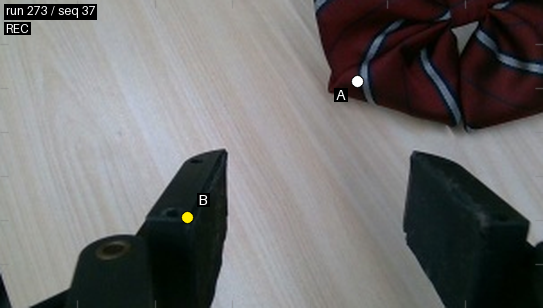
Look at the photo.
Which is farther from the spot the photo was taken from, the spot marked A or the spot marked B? the spot marked A
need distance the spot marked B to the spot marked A 14.0 centimetres
